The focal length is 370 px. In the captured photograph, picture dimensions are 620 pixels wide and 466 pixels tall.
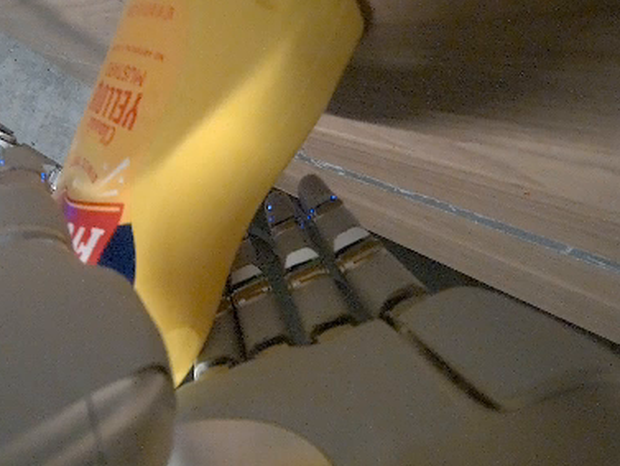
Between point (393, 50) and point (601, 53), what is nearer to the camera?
point (601, 53)

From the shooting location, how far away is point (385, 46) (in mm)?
137

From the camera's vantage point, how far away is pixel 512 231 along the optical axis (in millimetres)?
259

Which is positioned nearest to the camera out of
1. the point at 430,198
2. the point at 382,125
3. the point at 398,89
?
the point at 398,89

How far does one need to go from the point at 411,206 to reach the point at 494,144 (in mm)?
158

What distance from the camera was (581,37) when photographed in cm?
10.3

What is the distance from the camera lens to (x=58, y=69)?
661 mm

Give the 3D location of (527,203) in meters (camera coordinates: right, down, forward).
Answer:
(0.100, -0.012, 0.209)

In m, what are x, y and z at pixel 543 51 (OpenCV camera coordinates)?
(0.055, -0.041, 0.112)

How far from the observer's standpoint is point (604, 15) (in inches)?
3.78

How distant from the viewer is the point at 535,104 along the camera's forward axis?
13.3 centimetres

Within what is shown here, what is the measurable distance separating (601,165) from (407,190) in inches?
5.44

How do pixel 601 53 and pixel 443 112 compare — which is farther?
pixel 443 112

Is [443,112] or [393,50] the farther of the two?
[443,112]

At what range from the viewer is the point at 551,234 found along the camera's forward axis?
0.763ft

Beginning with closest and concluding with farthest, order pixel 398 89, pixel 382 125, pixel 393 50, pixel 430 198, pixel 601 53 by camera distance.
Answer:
1. pixel 601 53
2. pixel 393 50
3. pixel 398 89
4. pixel 382 125
5. pixel 430 198

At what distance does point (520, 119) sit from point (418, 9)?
0.05 m

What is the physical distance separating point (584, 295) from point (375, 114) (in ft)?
0.76

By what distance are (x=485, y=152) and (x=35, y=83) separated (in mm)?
803

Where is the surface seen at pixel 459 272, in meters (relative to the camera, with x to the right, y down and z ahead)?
(0.179, 0.048, 0.519)

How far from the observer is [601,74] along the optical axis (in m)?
0.11

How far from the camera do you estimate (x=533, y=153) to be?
16.2 centimetres

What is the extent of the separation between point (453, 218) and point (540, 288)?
0.437ft
